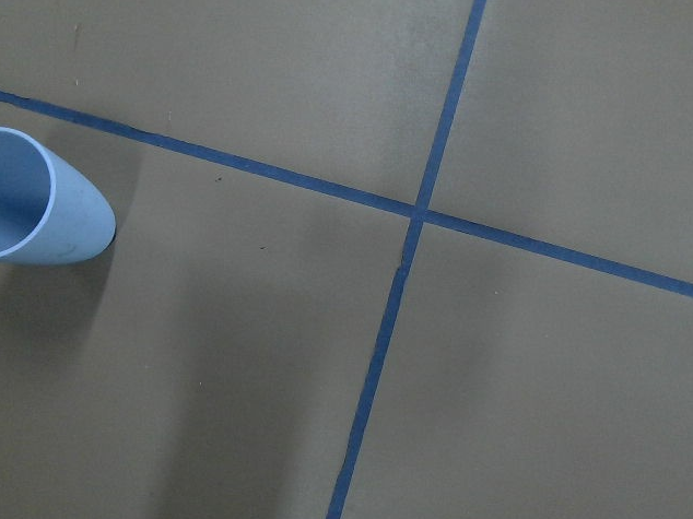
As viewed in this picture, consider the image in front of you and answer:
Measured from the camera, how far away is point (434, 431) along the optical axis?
378mm

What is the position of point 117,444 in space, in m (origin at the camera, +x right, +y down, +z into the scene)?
(-0.171, 0.138, 0.378)

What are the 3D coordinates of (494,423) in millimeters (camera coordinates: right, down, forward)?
(111, 123, 379)

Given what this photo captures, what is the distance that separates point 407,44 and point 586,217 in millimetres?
200

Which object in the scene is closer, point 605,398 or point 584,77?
point 605,398

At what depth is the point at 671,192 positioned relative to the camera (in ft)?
1.30

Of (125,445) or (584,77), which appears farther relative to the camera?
(584,77)

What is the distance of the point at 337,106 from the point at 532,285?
0.21 metres

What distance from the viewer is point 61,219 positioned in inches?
11.88

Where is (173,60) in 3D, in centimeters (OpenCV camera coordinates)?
(-14.1, -16.2, 41.2)

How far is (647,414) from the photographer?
0.38 metres

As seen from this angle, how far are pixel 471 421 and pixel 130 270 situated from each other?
0.935 ft

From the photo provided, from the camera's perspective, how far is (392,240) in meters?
0.39

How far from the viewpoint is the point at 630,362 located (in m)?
0.38

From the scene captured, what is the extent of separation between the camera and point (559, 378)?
0.38m

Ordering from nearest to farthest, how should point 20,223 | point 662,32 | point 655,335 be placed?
point 20,223, point 655,335, point 662,32

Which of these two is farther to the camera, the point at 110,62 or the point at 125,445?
the point at 110,62

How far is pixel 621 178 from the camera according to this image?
15.69 inches

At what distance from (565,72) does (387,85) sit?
0.476 ft

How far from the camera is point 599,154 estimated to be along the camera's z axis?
1.315ft

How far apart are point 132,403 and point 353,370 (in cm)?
16.8

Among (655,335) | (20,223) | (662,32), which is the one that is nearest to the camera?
(20,223)

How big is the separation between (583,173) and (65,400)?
437 mm
